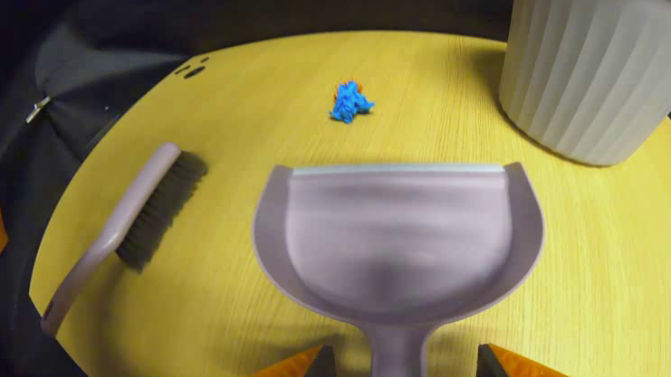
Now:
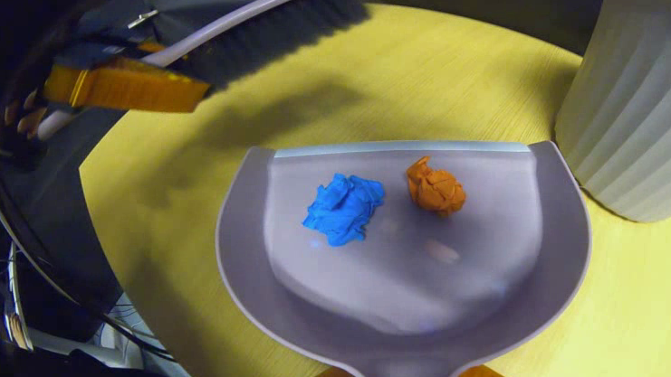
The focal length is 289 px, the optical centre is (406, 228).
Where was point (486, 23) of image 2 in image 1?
[399, 30]
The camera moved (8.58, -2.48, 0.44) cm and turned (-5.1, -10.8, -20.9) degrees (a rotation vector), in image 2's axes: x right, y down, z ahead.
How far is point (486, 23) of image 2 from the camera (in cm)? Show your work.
In image 1: (399, 30)
Lens distortion: too large to triangulate
Depth by eye ~ 38.2 cm
